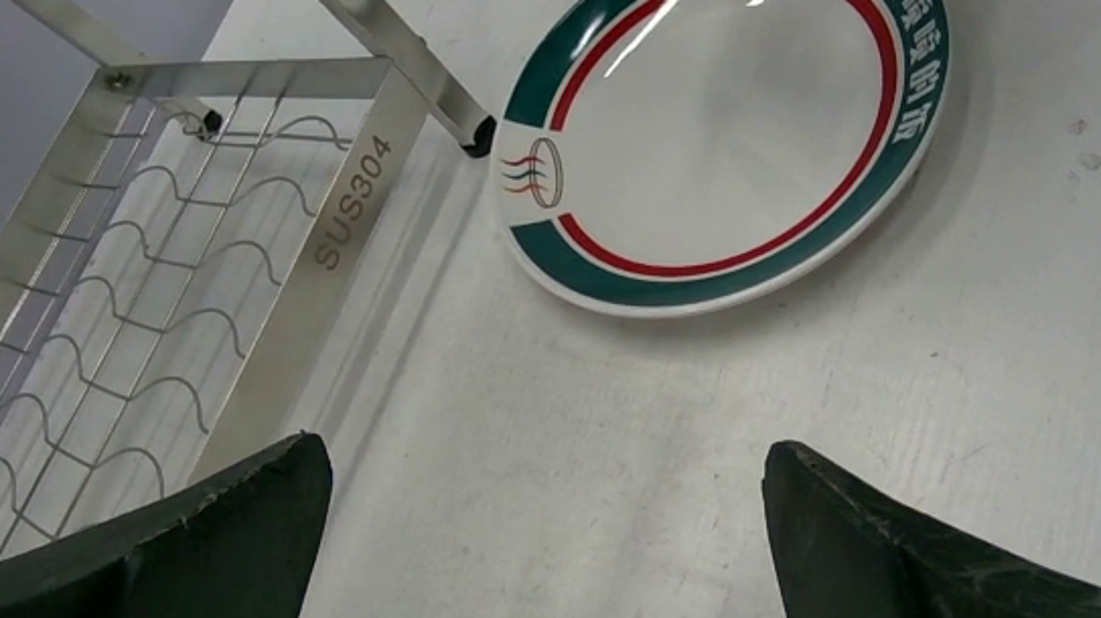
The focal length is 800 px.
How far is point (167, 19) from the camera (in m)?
0.604
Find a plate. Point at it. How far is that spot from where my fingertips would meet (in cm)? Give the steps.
Where the fingertips would meet: pixel (541, 458), depth ≈ 14.9 cm
Plate: pixel (700, 138), depth ≈ 35.2 cm
Forward = object depth - fingertip depth = 35.2 - 14.9 = 20.3 cm
Right of the fingertips ≈ 6.3 cm
Down from the fingertips ≈ -11.8 cm
Distance = √(forward² + right² + down²) = √(20.3² + 6.3² + (-11.8)²) = 24.3 cm
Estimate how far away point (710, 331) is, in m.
0.316
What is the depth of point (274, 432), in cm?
33.8
